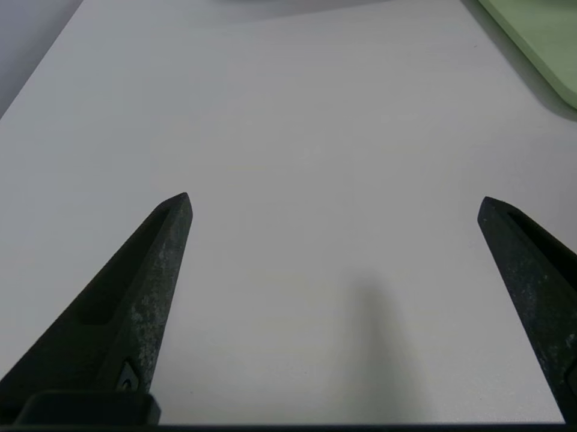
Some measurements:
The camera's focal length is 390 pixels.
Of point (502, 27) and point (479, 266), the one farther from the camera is point (502, 27).
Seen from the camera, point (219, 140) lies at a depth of 0.26m.
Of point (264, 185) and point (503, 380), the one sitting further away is point (264, 185).
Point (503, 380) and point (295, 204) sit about 0.13m from each other.
